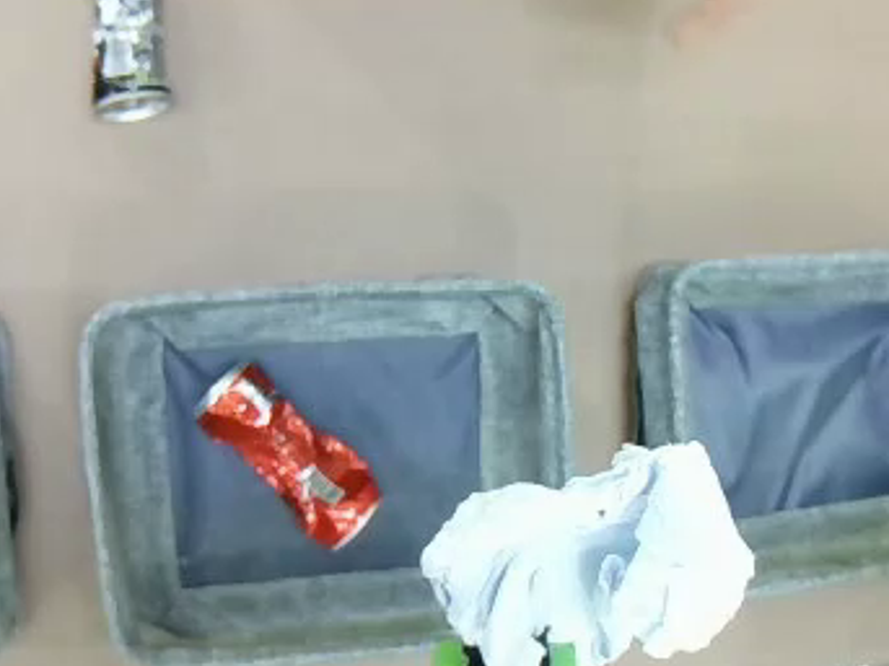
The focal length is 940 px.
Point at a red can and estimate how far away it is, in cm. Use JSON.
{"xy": [327, 485], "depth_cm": 57.8}
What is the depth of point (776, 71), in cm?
64.9
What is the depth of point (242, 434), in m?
0.561
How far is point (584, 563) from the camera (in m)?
0.143
